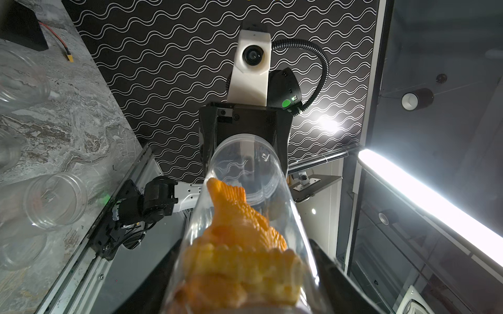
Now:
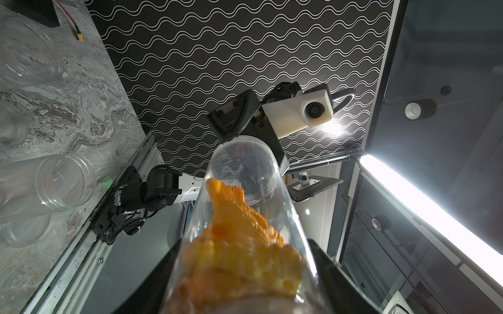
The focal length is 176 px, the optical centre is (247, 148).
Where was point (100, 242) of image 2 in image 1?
[100, 258]
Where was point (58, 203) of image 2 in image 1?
[49, 223]
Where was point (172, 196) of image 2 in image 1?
[168, 206]
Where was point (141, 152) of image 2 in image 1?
[139, 165]
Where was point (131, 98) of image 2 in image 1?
[126, 112]
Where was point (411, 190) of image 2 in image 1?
[411, 181]
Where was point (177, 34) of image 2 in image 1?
[166, 47]
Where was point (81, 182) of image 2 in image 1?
[74, 200]
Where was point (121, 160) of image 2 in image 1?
[118, 174]
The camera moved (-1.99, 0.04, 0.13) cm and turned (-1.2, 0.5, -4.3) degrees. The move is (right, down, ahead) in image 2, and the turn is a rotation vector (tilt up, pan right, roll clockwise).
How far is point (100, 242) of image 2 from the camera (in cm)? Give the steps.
Match in image 1: (100, 258)
Lens distortion: small, but non-square pixels can throw off triangulation
Depth by eye ~ 38.2 cm
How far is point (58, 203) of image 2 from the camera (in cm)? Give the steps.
Match in image 1: (49, 223)
Lens distortion: small
Corrected for the turn = (49, 223) rotated by (1.2, -0.5, 4.3) degrees = (42, 204)
Parallax in x = 42 - 58 = -16 px
Pixels from centre = 42 - 247 = -205 px
Depth = (focal length * move right - pixels from centre * move ahead) / parallax = (176 * (-1.99) - (-205) * 0.13) / (-16) = (-350.24 - (-26.65)) / (-16) = -323.59 / (-16) = 20.2 cm
